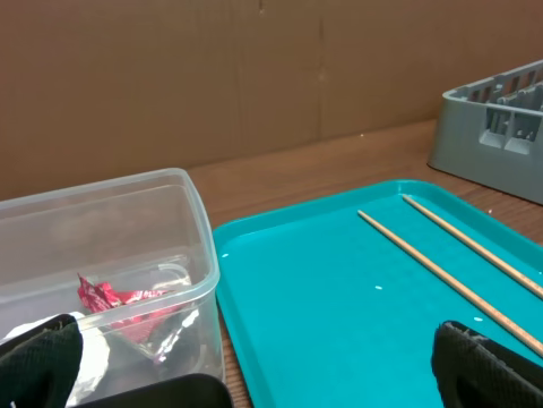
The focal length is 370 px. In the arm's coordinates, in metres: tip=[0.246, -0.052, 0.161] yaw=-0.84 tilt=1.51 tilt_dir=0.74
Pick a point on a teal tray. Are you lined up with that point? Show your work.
Teal tray: at (334, 306)
Spot straight below the gripper: below the picture
Gap right in the picture: about 0.055 m
Gap up in the picture: about 0.174 m
Picture right, in the arm's axes = (cos(yaw), sin(yaw)) = (cos(-0.84), sin(-0.84)) = (0.667, -0.745)
Picture up, in the arm's axes = (-sin(yaw), cos(yaw)) = (0.745, 0.667)
Move = gap right * picture right + gap up * picture up = 0.055 * (0.667, -0.745) + 0.174 * (0.745, 0.667) = (0.166, 0.075) m
Goal = tip + move = (0.246, -0.052) + (0.166, 0.075) = (0.412, 0.023) m
Distance to move = sqrt(0.166^2 + 0.075^2) = 0.182 m
Lined up (within 0.02 m)? 0.182 >= 0.02, so no
